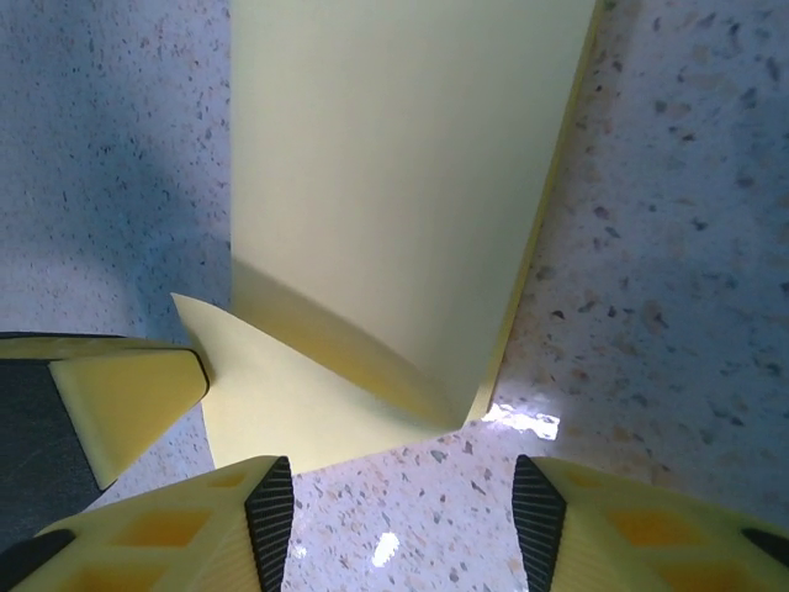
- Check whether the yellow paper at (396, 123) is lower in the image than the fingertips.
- no
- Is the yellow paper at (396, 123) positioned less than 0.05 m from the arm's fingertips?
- no
